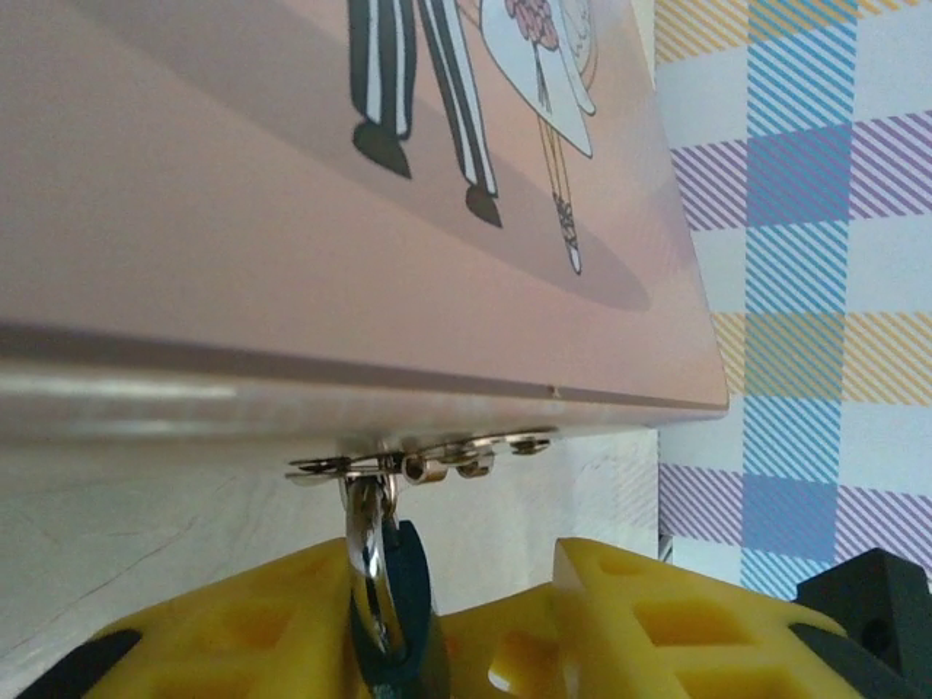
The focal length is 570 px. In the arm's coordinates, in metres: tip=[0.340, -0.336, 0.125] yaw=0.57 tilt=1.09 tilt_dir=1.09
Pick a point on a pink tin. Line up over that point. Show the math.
Pink tin: at (219, 219)
Where the gripper would land: (120, 491)
Error right in the image ≈ -0.052 m (measured parallel to the ground, though from here the point appears right of the landing spot)
Error up in the image ≈ 0.045 m
Image right, in the arm's axes = (cos(yaw), sin(yaw)) = (cos(0.57), sin(0.57)) = (0.842, 0.540)
Image up, in the arm's axes = (-sin(yaw), cos(yaw)) = (-0.540, 0.842)
Move = error right * image right + error up * image up = -0.052 * (0.842, 0.540) + 0.045 * (-0.540, 0.842) = (-0.068, 0.010) m
Target = tip + move = (0.340, -0.336) + (-0.068, 0.010) = (0.272, -0.326) m
Distance to move = sqrt((-0.068)^2 + 0.010^2) = 0.069 m
Lined up before moving (within 0.02 m)? 0.069 >= 0.02, so no
